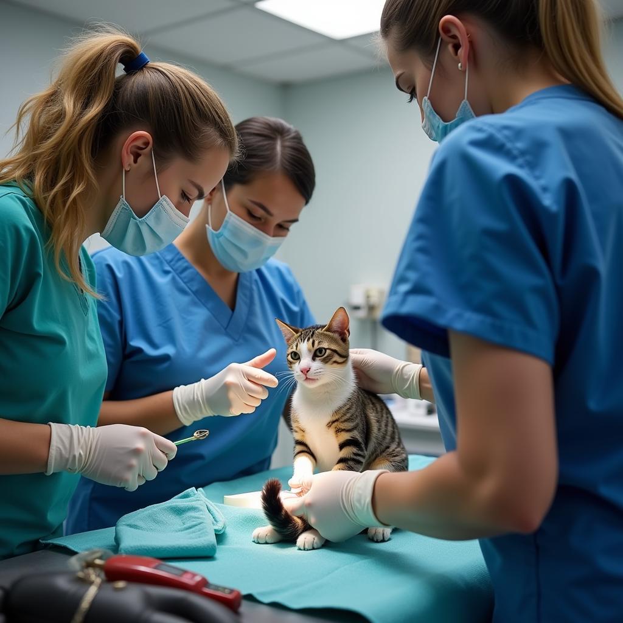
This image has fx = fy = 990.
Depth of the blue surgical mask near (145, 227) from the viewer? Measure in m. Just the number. 1.47
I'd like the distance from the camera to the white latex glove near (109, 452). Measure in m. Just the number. 1.33
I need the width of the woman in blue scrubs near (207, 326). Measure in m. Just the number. 0.36
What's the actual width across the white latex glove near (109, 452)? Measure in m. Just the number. 0.08
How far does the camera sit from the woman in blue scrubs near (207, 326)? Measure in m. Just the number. 1.77
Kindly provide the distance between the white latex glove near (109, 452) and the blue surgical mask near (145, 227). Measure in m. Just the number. 0.35
